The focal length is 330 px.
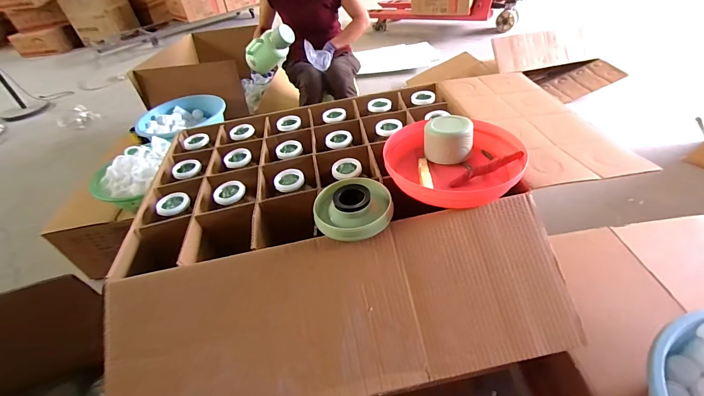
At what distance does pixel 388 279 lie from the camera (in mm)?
478

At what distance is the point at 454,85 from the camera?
81.4 centimetres

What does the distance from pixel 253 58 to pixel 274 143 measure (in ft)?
2.465

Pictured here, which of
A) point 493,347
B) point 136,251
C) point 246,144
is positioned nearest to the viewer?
point 493,347

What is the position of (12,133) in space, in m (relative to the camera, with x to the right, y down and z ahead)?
(-1.401, -0.264, 1.352)

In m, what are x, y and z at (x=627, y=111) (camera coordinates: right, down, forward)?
(1.447, -0.454, 1.723)

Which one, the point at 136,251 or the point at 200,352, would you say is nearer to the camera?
the point at 200,352

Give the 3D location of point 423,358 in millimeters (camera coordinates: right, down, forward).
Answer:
(99, 221, 453)

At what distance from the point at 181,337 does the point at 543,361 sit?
0.718 metres

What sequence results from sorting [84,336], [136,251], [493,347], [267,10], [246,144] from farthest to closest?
1. [267,10]
2. [84,336]
3. [246,144]
4. [136,251]
5. [493,347]

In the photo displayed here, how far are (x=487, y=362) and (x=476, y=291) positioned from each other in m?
0.095

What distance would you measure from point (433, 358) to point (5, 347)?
0.889 metres

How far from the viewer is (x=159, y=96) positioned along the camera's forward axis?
1.344 metres

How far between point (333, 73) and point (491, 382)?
117.8cm

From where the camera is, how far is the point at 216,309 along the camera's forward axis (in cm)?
46.8

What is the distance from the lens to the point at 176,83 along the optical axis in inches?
53.35

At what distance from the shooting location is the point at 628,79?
1.770m

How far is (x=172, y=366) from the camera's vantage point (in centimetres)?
45.1

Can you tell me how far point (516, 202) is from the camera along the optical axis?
50.6cm

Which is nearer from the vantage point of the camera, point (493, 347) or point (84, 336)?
point (493, 347)

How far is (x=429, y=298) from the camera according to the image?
472 mm

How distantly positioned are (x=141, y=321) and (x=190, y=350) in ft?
0.256

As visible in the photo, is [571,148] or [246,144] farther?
[246,144]
